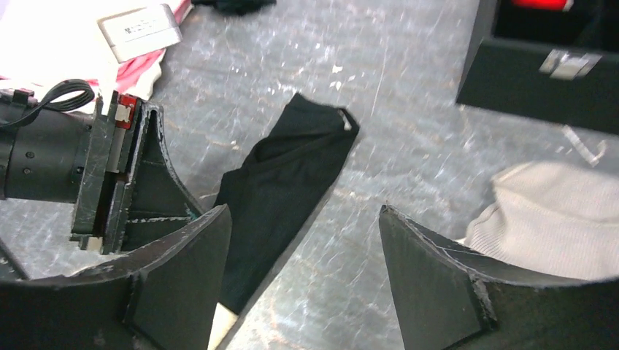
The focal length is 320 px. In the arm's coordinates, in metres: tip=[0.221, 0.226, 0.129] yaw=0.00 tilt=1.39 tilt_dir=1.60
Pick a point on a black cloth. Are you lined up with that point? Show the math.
Black cloth: at (271, 192)
Going straight down, the gripper lands at: (326, 267)
Offset right in the image ≈ -0.043 m
Offset up in the image ≈ 0.058 m
Image right, in the arm's axes = (cos(yaw), sin(yaw)) = (cos(0.00), sin(0.00)) = (1.000, 0.000)
Image up, in the arm's axes = (-sin(yaw), cos(yaw)) = (0.000, 1.000)
Move = offset right · image right + offset up · image up = -0.043 · (1.000, 0.000) + 0.058 · (0.000, 1.000) = (-0.043, 0.058) m
New position = tip + move = (0.221, 0.226) + (-0.043, 0.058) = (0.178, 0.284) m
Distance to move = √((-0.043)² + 0.058²) = 0.072 m
Lined up (within 0.02 m)? 0.072 ≥ 0.02, so no
